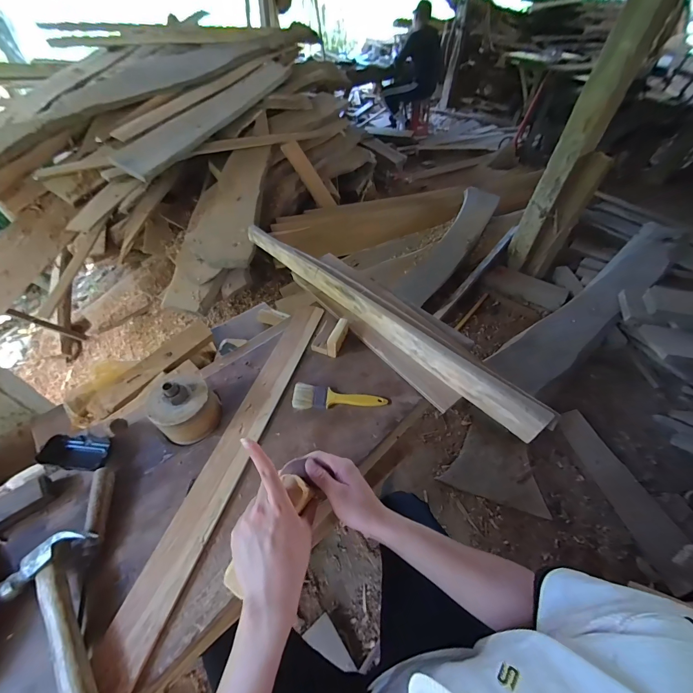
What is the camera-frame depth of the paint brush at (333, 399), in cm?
60.3
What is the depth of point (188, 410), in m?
0.50
